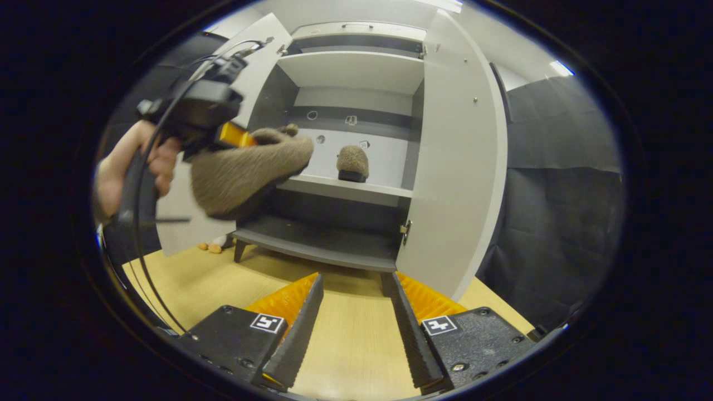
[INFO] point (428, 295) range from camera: 0.101 m.
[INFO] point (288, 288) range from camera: 0.113 m.
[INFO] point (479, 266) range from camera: 0.893 m.
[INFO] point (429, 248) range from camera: 0.241 m.
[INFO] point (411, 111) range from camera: 0.595 m.
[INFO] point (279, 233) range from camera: 0.488 m.
